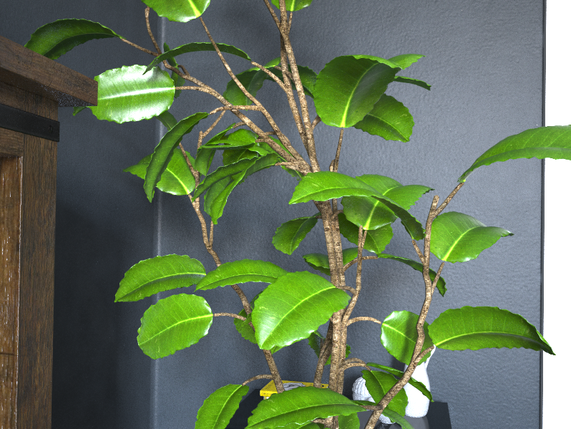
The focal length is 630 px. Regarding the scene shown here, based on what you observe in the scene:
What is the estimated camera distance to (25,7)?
1.58 m

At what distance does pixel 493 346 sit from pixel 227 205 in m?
1.41

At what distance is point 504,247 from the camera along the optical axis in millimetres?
2130

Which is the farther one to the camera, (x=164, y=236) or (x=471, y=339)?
(x=164, y=236)

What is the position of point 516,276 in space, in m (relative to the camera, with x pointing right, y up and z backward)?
(0.77, -0.21, -2.12)

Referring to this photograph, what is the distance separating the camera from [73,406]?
5.95 ft

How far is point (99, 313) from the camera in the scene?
6.42 ft

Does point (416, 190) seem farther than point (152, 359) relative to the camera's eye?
No

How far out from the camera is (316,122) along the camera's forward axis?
1.19m

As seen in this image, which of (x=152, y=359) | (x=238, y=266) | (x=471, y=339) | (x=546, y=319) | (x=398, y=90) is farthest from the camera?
(x=152, y=359)

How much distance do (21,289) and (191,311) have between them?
1.37 feet

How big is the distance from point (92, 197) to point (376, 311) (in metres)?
1.03

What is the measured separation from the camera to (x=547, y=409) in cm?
205

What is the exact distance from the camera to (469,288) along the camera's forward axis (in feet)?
7.05

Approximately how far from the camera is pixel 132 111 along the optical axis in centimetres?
125

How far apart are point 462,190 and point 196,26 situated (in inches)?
44.9

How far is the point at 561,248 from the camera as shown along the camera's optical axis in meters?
2.06

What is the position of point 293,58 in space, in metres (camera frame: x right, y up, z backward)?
(0.01, 0.29, -1.18)

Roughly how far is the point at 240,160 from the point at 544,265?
1.33 metres

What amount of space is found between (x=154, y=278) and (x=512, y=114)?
136 centimetres

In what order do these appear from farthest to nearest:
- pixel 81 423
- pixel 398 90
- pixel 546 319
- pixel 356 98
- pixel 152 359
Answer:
pixel 152 359
pixel 398 90
pixel 546 319
pixel 81 423
pixel 356 98

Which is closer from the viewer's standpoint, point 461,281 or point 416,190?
point 416,190

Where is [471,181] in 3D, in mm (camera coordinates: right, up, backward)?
(630, 111, -2157)
